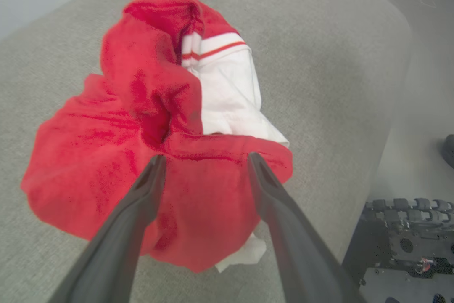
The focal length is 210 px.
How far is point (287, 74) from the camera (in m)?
0.242
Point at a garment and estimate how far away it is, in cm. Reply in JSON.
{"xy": [116, 139], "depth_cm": 13.7}
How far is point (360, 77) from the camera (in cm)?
25.5
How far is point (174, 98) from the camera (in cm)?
10.5
